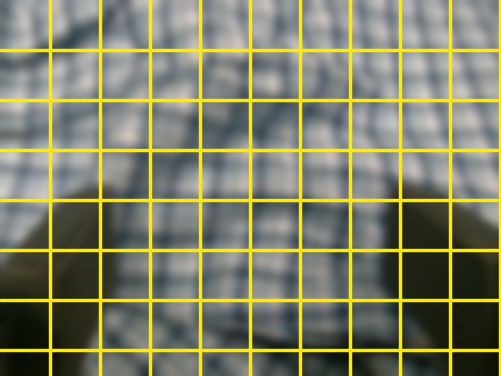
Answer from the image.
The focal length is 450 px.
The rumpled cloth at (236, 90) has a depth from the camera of five inches.
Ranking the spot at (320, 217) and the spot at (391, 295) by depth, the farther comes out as the spot at (320, 217).
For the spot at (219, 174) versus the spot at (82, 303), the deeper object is the spot at (219, 174).
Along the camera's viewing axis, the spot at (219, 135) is five inches out.
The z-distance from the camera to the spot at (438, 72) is six inches.
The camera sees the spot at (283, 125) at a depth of five inches.
